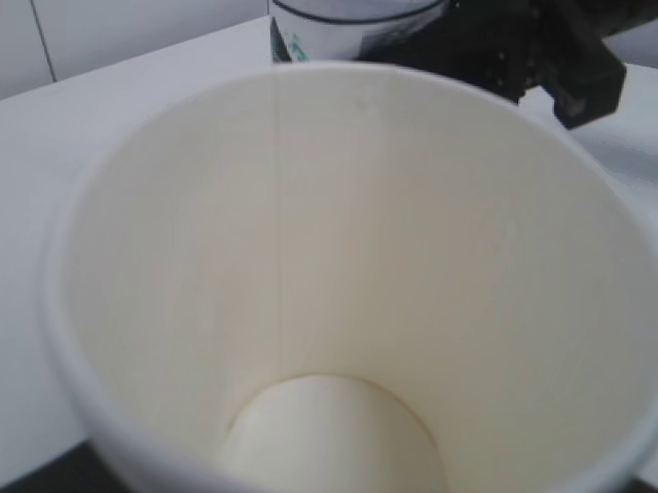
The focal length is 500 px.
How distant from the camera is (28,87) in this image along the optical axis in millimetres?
425

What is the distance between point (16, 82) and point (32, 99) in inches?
1.90

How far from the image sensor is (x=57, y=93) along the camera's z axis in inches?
15.53

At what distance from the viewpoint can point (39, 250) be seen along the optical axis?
23.7 cm

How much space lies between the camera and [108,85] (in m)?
0.42

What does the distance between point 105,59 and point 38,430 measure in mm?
408

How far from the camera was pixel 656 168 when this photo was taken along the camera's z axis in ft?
1.13

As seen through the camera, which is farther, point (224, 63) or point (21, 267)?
point (224, 63)

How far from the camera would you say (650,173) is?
34.0 cm

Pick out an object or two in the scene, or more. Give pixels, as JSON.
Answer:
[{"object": "cup", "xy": [339, 278]}]

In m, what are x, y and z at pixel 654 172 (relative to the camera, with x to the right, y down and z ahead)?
(0.218, -0.039, 0.342)

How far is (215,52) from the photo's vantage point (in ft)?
1.68

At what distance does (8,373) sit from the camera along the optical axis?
18.0 cm

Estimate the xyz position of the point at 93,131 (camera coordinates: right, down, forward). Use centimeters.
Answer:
(-15.9, -6.6, 34.4)

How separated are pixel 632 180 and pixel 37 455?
34.9 cm

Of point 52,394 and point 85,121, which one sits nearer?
point 52,394

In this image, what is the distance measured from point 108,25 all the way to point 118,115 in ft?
0.52

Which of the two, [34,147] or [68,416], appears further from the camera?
[34,147]
